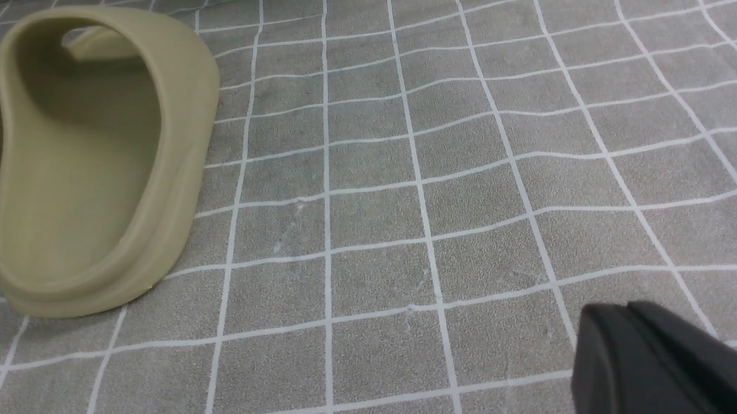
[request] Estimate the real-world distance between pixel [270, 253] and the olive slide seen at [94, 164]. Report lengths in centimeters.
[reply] Roughly 12.2 centimeters.
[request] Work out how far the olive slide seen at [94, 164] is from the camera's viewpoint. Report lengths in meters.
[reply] Looks like 0.363 meters.
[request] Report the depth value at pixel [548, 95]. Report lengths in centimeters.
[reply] 37.1 centimeters from the camera.
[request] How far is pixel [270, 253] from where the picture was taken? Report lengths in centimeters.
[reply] Estimated at 32.4 centimeters.
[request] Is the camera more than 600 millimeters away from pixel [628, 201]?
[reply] no
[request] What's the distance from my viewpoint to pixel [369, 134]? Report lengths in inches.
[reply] Looks like 14.8 inches.
